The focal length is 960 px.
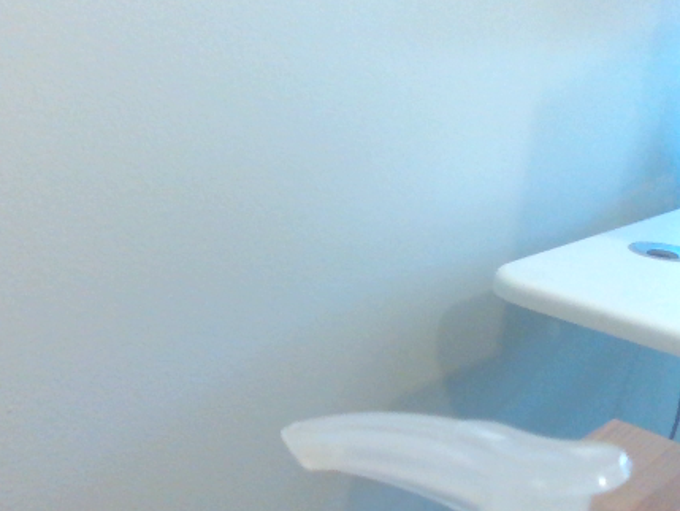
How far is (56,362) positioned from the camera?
2.148ft

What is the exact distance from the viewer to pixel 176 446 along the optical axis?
2.509ft

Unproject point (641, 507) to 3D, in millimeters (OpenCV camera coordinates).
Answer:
(169, 142, 551)

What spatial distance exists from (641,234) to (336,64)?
0.455 metres

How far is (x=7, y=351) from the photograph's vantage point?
2.048 feet

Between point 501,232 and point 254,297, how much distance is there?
365 mm

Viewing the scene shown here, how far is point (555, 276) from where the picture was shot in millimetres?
890

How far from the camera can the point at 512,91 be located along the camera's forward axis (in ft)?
3.255

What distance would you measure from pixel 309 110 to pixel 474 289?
0.351m

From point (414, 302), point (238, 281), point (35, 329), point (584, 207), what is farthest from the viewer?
point (584, 207)

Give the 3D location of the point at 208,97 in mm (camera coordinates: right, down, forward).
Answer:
(-95, -115, 694)

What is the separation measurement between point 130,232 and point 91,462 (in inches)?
6.91

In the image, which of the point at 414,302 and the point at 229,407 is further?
the point at 414,302

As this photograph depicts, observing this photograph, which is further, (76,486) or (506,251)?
(506,251)

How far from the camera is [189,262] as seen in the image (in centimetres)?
72.3

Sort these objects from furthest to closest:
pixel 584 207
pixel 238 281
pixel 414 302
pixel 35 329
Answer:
pixel 584 207, pixel 414 302, pixel 238 281, pixel 35 329

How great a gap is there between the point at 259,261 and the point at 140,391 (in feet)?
0.468

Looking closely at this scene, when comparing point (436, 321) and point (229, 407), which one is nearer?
point (229, 407)

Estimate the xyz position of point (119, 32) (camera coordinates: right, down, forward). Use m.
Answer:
(-0.144, -0.146, 0.624)

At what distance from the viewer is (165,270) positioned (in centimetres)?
70.6

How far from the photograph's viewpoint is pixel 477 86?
94.5 centimetres

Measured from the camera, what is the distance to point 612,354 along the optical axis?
135.8 centimetres

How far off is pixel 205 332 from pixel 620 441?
1.047 feet
